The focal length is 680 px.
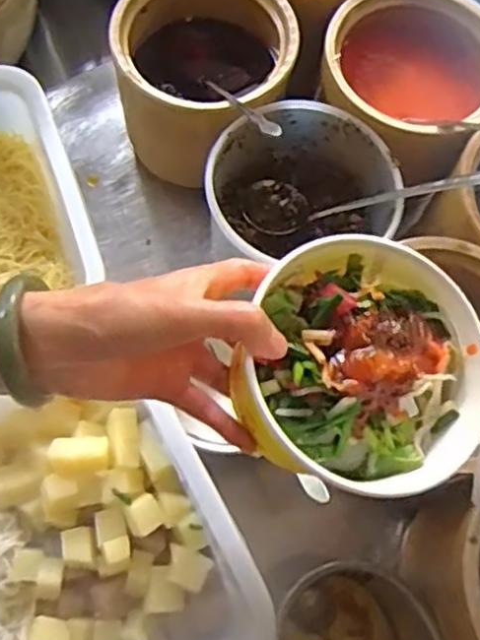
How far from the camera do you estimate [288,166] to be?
63.4 cm

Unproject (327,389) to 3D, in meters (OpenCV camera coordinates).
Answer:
(0.043, 0.032, 0.352)

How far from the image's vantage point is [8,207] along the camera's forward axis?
2.069 feet

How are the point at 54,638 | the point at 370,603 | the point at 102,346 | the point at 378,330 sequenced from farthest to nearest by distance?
the point at 370,603 → the point at 54,638 → the point at 378,330 → the point at 102,346

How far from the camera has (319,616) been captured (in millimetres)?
589

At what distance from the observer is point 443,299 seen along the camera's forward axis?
0.384m

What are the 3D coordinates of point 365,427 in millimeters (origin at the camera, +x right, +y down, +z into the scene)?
(64, 53, 371)

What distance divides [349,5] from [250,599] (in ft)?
1.578

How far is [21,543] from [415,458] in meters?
0.325

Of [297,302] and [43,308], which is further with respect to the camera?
[297,302]

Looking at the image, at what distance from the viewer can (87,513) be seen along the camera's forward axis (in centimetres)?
54.4

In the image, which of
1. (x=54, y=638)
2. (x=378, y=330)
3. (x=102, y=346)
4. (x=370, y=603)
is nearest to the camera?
(x=102, y=346)

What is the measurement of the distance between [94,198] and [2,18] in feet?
0.650

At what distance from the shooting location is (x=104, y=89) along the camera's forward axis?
72.8 cm

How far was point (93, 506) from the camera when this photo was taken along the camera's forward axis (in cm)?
54.0

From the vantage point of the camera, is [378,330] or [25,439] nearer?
[378,330]

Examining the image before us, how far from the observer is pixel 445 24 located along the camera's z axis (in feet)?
2.110

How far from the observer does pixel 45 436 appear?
551 millimetres

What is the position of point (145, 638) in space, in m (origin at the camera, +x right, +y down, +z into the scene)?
(-0.069, 0.223, 0.537)

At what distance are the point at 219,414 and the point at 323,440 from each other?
0.225 feet

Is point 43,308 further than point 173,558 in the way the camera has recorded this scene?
No

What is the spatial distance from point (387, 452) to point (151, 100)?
1.114 feet

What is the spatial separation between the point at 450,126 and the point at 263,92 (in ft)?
0.510
